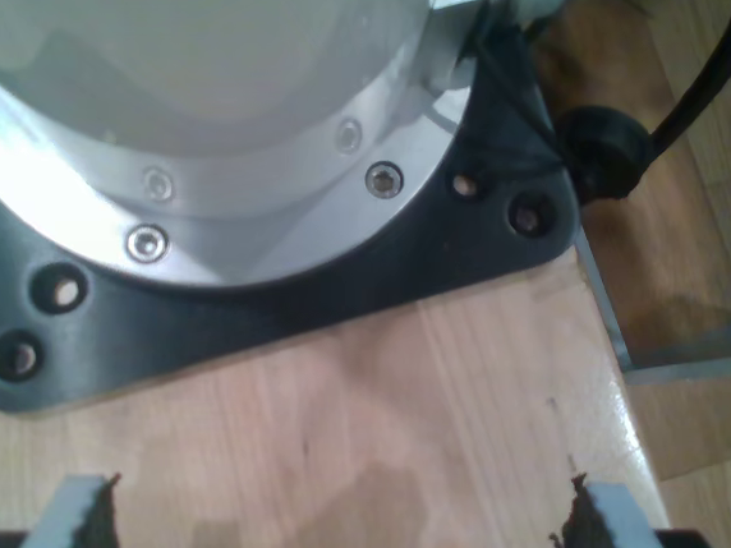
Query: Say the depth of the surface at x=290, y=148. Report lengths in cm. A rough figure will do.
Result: 15 cm
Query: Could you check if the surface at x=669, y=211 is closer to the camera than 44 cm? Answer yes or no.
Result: no
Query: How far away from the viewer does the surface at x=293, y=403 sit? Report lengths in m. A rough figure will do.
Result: 0.18 m
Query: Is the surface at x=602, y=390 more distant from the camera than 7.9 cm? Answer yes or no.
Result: yes
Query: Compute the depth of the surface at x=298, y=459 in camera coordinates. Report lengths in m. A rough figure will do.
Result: 0.18 m
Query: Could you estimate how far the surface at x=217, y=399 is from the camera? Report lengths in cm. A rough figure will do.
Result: 18 cm
